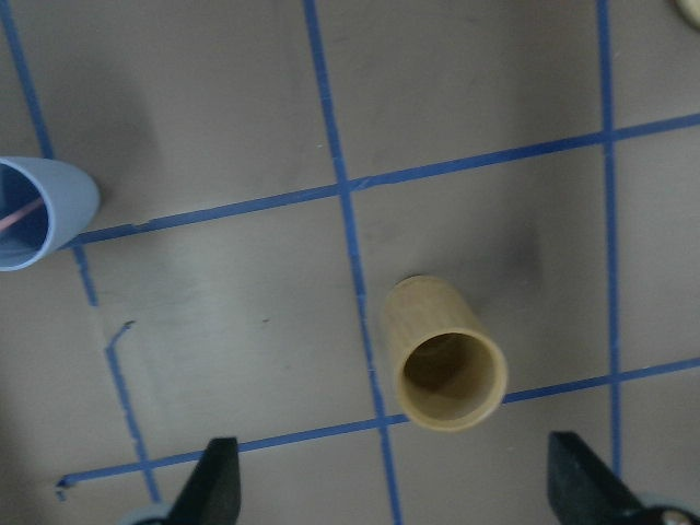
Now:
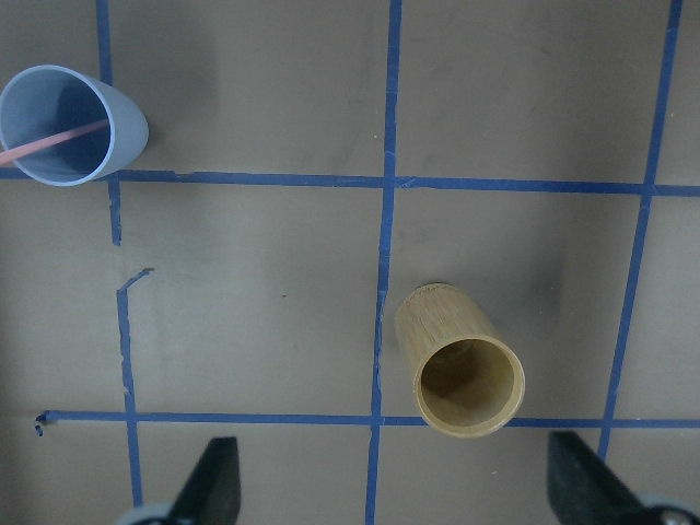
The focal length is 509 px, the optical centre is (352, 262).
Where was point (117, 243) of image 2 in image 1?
[94, 304]
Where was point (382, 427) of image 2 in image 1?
[390, 426]
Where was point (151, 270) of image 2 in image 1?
[132, 323]
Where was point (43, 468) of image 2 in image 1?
out of view
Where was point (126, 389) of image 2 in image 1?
[135, 440]
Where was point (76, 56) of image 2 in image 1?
[9, 132]
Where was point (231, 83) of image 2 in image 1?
[165, 125]
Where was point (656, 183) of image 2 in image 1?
[616, 127]
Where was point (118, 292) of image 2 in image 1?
[106, 350]
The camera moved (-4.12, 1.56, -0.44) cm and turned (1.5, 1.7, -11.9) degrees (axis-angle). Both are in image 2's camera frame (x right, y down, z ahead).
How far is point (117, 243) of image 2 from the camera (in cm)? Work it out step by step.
Same point in image 1: (94, 304)
Lens distortion: small
Without the rotation = (94, 304) rotated by (-1.5, -1.7, 11.9) degrees = (70, 261)
Shift in x = 70 - 117 = -47 px
Pixels from centre = 70 - 352 = -282 px
Depth = (focal length * move right - pixels from centre * move ahead) / shift = (509 * (-4.12) - (-282) * (-0.44)) / (-47) = (-2097.08 - 124.08) / (-47) = -2221.16 / (-47) = 47.3 cm
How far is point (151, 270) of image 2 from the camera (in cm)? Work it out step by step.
Same point in image 1: (132, 323)
Lens distortion: small
Without the rotation = (132, 323) rotated by (-1.5, -1.7, 11.9) degrees = (104, 288)
Shift in x = 104 - 151 = -47 px
Pixels from centre = 104 - 352 = -248 px
Depth = (focal length * move right - pixels from centre * move ahead) / shift = (509 * (-4.12) - (-248) * (-0.44)) / (-47) = (-2097.08 - 109.12) / (-47) = -2206.2 / (-47) = 46.9 cm
